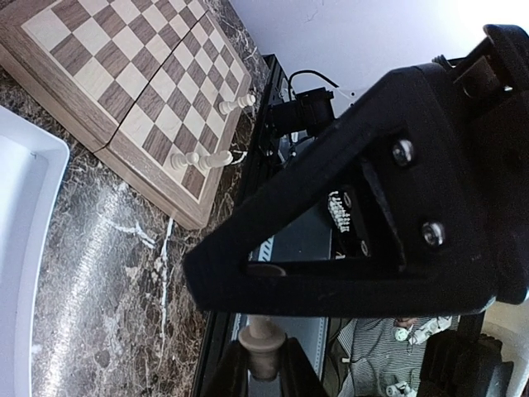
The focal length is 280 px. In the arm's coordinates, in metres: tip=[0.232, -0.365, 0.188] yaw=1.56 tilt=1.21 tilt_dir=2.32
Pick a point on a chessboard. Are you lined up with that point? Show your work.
Chessboard: pixel (135, 74)
Where the gripper would land if it went straight down: (62, 304)
Gap right in the image ≈ 0.020 m
Gap up in the image ≈ 0.205 m
Image right, in the arm's axes = (cos(yaw), sin(yaw)) = (cos(1.56), sin(1.56)) = (0.011, 1.000)
Image up, in the arm's axes = (-sin(yaw), cos(yaw)) = (-1.000, 0.011)
Move = gap right · image right + gap up · image up = 0.020 · (0.011, 1.000) + 0.205 · (-1.000, 0.011) = (-0.205, 0.022) m
Goal = tip + move = (0.232, -0.365) + (-0.205, 0.022) = (0.027, -0.343) m
Length of the move = √((-0.205)² + 0.022²) = 0.206 m
Lined up (within 0.02 m)? 0.206 ≥ 0.02, so no
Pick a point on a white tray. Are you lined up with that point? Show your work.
White tray: pixel (34, 156)
Where the gripper would land if it went straight down: (62, 304)
Gap right in the image ≈ -0.042 m
Gap up in the image ≈ 0.105 m
Image right, in the arm's axes = (cos(yaw), sin(yaw)) = (cos(1.56), sin(1.56)) = (0.011, 1.000)
Image up, in the arm's axes = (-sin(yaw), cos(yaw)) = (-1.000, 0.011)
Move = gap right · image right + gap up · image up = -0.042 · (0.011, 1.000) + 0.105 · (-1.000, 0.011) = (-0.105, -0.041) m
Goal = tip + move = (0.232, -0.365) + (-0.105, -0.041) = (0.127, -0.406) m
Length of the move = √((-0.105)² + (-0.041)²) = 0.113 m
Lined up (within 0.02 m)? 0.113 ≥ 0.02, so no
